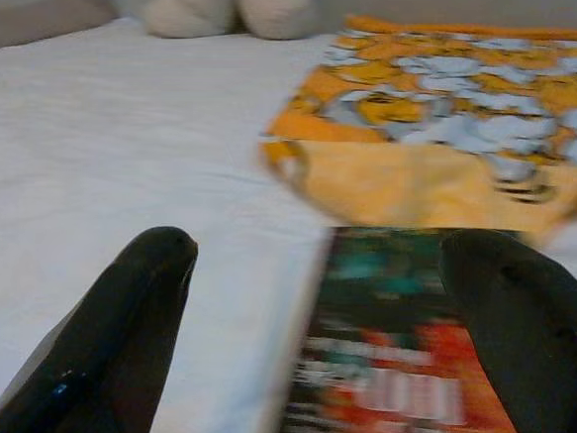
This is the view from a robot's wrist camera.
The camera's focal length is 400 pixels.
As the crow flies, the point at (452, 94) to the book seen at (397, 373) is 53 cm.
The point at (161, 43) is at a depth of 96 cm.
Straight-line distance, the point at (298, 228) to the point at (397, 45): 71 cm.
The depth of the point at (267, 212) is 37 cm.
